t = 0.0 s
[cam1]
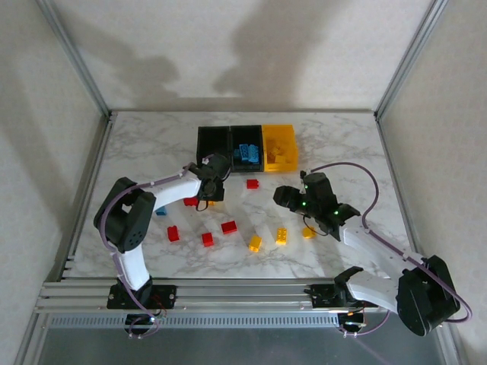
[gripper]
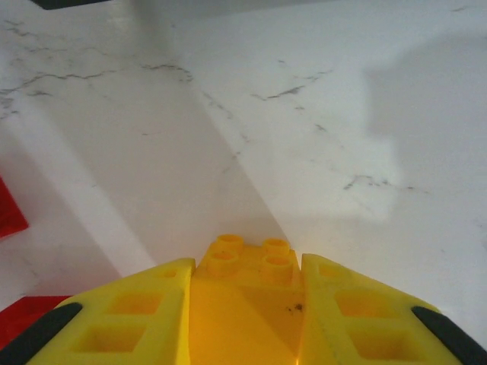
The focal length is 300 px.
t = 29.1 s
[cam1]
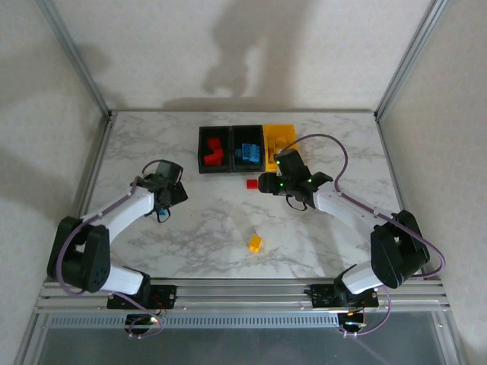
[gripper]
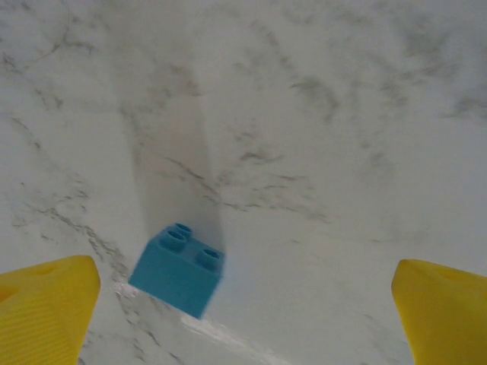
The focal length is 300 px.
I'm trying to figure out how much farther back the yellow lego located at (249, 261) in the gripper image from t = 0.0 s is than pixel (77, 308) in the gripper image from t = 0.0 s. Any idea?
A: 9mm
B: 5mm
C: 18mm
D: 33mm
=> D
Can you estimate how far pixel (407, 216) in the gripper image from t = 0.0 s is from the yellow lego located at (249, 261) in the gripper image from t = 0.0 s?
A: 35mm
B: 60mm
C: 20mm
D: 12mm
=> B
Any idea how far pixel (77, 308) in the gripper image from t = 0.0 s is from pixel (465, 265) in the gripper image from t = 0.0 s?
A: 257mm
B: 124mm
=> B
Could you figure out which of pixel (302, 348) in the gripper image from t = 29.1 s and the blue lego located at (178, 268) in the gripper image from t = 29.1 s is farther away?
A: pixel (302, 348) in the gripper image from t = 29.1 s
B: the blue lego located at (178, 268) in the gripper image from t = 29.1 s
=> A
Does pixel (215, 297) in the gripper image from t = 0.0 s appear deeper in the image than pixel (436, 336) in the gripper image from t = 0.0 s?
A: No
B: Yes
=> B
